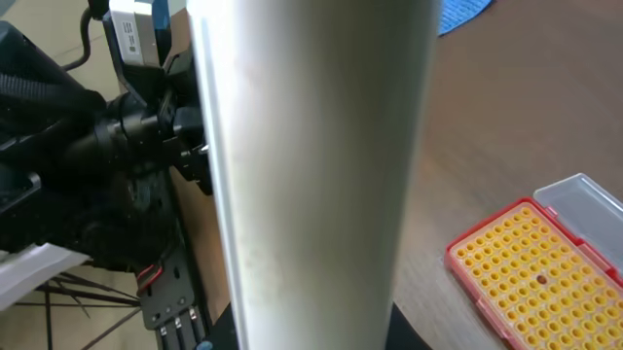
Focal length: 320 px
**Question:** Of the surface at (x=473, y=222) and the surface at (x=503, y=306), which has the smaller depth?
**Answer:** the surface at (x=503, y=306)

**Question:** Of the red tip box seen at (x=531, y=282) and the surface at (x=552, y=172), which has the smaller depth?
**Answer:** the red tip box seen at (x=531, y=282)

**Question:** Of the surface at (x=509, y=114) and the surface at (x=444, y=323), which has the smaller depth?
**Answer:** the surface at (x=444, y=323)

**Question:** Of the surface at (x=422, y=232) and the surface at (x=66, y=159), which has the smaller depth?
**Answer:** the surface at (x=66, y=159)

**Question:** Q: distance between the surface at (x=422, y=232) and the red tip box seen at (x=531, y=282)? In m, please. No need to be exact.
**Answer:** 0.11 meters

